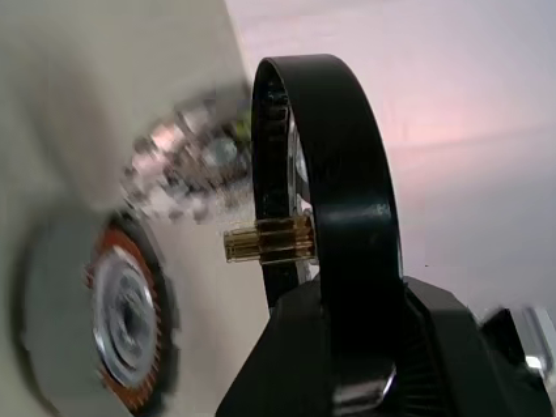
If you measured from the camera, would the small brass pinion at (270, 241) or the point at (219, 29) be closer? the small brass pinion at (270, 241)
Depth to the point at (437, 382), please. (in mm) approximately 66 mm
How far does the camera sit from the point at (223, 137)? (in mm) approximately 207 mm
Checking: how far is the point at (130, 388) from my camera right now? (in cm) approximately 20.8 cm
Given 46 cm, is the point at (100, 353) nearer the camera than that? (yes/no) yes
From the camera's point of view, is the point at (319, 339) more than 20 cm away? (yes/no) no
